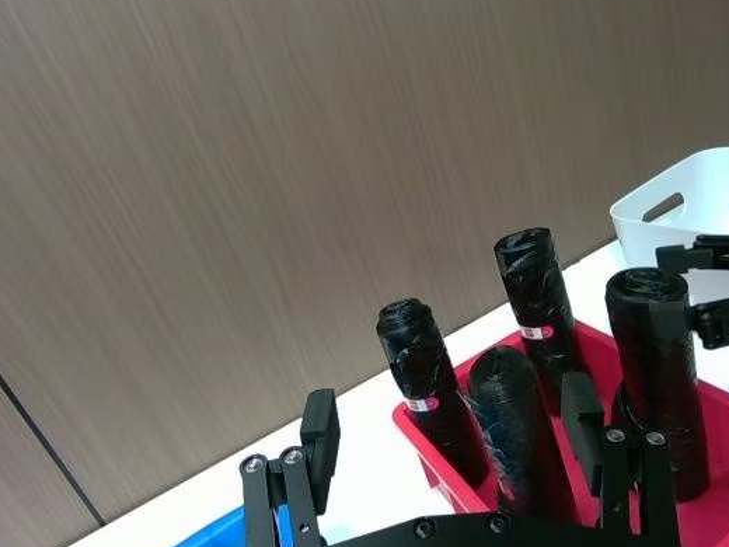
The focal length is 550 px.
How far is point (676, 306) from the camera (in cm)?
31.3
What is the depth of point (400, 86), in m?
0.571
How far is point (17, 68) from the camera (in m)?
0.428
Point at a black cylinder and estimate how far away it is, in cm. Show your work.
Pixel: (646, 299)
Edges: (623, 388), (695, 380)
Apparent size = √((695 − 623)² + (388 − 380)²) = 72 px
Physical size ≈ 4.4 cm
Distance = focal length × physical size ÷ apparent size = 550 × 4.4 ÷ 72 = 33.6 cm
